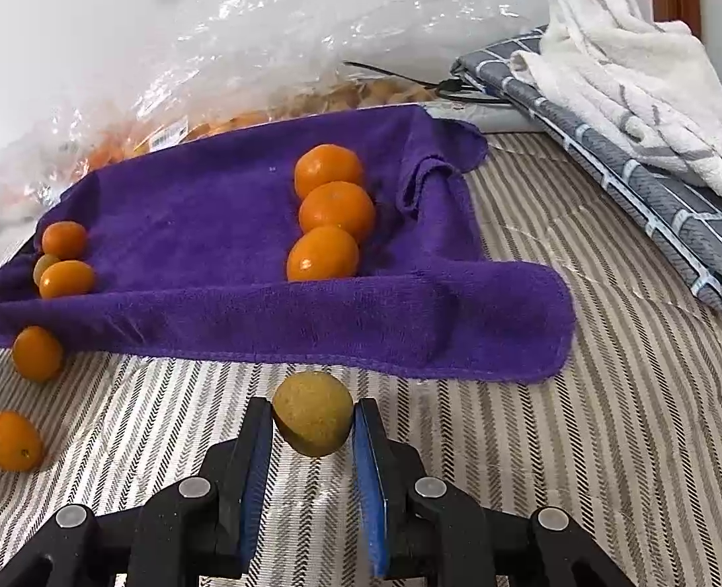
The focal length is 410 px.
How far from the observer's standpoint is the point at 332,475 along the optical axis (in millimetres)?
132

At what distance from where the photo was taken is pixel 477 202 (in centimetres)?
24.4

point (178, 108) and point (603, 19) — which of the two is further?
point (178, 108)

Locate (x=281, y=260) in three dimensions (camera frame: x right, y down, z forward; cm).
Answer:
(-4.2, -1.8, 21.6)

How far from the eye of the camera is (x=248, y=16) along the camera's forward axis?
34.1cm

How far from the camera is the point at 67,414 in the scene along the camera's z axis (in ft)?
0.54

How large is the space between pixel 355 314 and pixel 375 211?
99 mm

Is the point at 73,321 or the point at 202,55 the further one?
the point at 202,55

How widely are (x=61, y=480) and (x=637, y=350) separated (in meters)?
0.27

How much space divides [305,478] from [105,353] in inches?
5.67

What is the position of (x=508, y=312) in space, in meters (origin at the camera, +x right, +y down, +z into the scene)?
(0.054, 0.007, 0.142)

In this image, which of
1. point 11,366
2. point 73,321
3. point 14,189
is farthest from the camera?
point 14,189

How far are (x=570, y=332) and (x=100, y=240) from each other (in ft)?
1.10

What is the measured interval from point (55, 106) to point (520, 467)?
26.99 inches

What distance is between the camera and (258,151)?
0.31 metres

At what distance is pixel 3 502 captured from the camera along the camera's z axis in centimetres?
12.4

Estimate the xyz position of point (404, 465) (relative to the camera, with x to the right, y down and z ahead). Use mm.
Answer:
(11, 39, 88)

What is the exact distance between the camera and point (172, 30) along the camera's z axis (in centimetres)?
38.6

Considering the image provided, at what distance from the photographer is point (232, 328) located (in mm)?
164

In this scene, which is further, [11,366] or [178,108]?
[178,108]

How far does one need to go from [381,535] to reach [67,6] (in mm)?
646

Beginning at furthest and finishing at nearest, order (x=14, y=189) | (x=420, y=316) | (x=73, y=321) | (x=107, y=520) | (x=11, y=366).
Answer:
1. (x=14, y=189)
2. (x=11, y=366)
3. (x=73, y=321)
4. (x=420, y=316)
5. (x=107, y=520)

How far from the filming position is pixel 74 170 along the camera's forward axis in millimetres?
361
